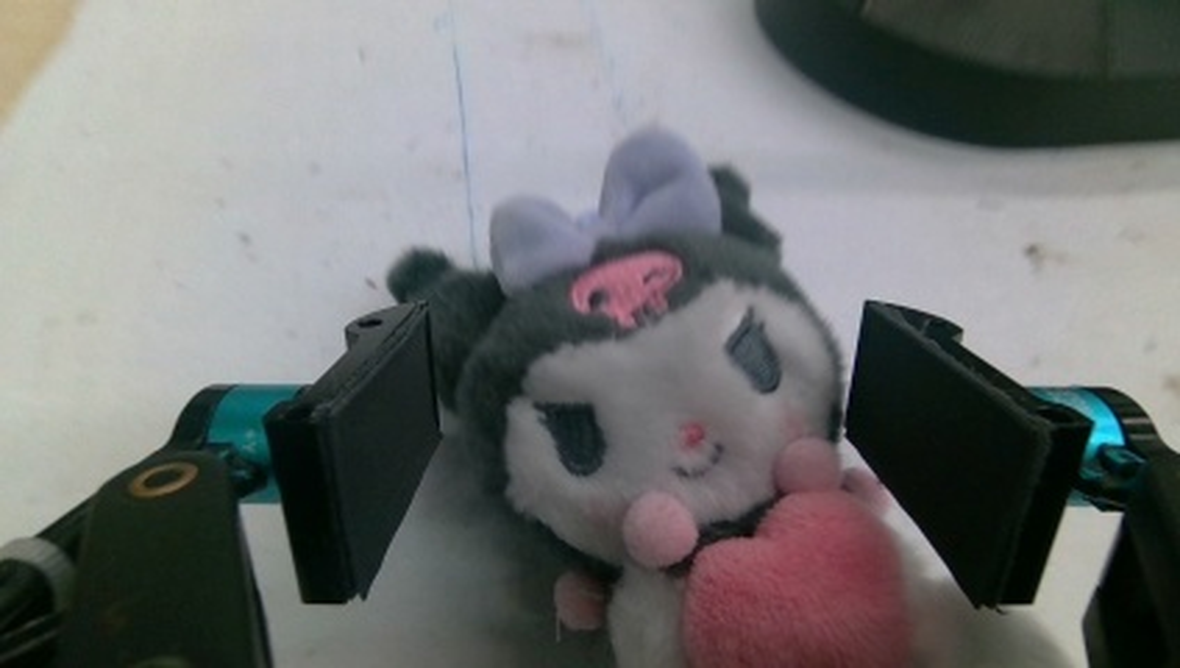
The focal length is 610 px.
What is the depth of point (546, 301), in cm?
8.8
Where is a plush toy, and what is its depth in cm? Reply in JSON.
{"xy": [635, 357], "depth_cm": 9.7}
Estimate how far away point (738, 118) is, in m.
0.211
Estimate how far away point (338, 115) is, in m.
0.195
